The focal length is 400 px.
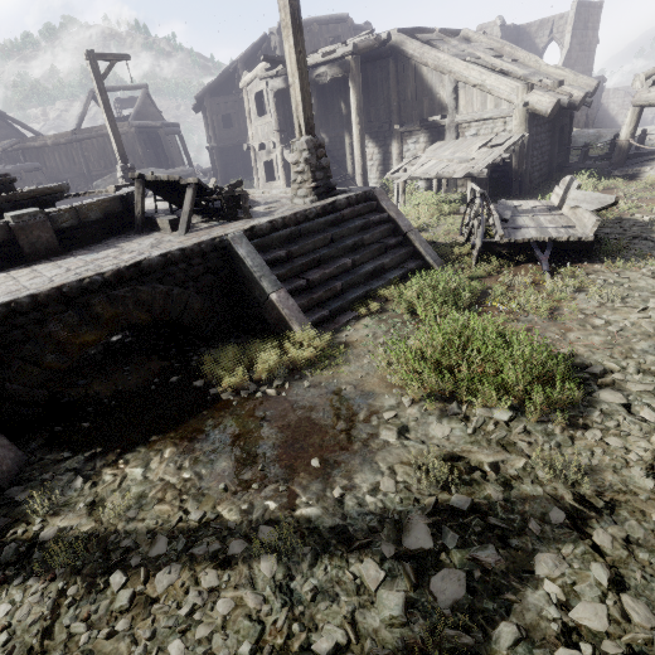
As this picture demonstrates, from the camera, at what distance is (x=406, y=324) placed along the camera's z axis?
637 centimetres

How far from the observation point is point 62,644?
2615mm

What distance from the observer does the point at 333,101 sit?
59.0ft

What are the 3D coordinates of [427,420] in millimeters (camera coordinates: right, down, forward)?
(1043, 981, 4305)

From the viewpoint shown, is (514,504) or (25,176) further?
(25,176)

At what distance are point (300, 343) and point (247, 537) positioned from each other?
3070 millimetres

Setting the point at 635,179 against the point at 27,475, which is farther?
the point at 635,179

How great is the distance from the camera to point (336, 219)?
25.8ft

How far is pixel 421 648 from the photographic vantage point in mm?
2445

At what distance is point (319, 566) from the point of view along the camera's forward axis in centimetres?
296

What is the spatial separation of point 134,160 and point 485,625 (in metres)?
36.4

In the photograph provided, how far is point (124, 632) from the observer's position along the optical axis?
2.65 metres

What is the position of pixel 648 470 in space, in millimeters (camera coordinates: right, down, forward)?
(2635, 1186, 3469)

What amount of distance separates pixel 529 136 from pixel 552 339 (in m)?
10.7

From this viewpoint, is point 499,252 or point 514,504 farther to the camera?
point 499,252

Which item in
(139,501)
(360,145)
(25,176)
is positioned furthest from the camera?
(25,176)

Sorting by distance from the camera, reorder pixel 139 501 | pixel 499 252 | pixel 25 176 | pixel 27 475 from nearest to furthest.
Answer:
pixel 139 501, pixel 27 475, pixel 499 252, pixel 25 176

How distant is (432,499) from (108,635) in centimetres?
255

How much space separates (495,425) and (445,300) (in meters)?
2.87

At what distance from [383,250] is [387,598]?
645 cm

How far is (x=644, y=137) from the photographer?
56.5 ft

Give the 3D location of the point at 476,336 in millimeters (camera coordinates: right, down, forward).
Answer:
(1689, 113, 4712)

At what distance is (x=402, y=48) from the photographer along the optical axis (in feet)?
49.1
